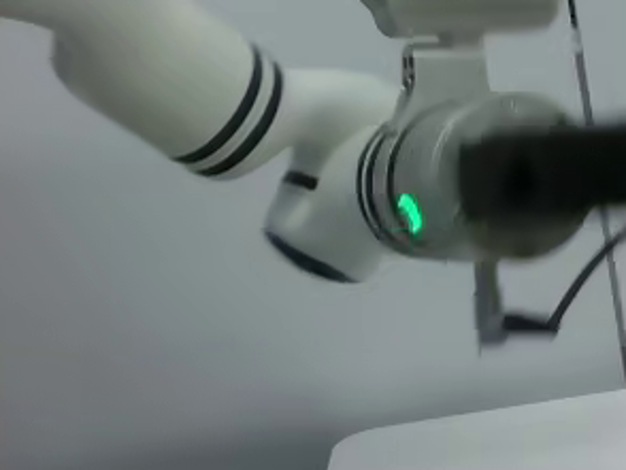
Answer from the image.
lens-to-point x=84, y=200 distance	85.8 cm.
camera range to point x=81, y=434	89.1 cm.
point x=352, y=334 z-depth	85.4 cm.
